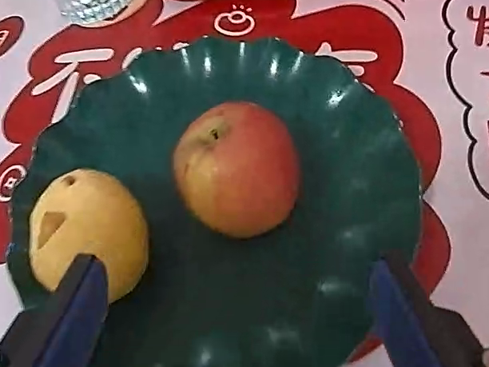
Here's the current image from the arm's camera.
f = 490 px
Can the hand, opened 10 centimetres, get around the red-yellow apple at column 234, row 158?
yes
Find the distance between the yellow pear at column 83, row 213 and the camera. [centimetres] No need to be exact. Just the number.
23
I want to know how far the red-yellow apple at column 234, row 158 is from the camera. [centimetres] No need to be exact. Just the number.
23
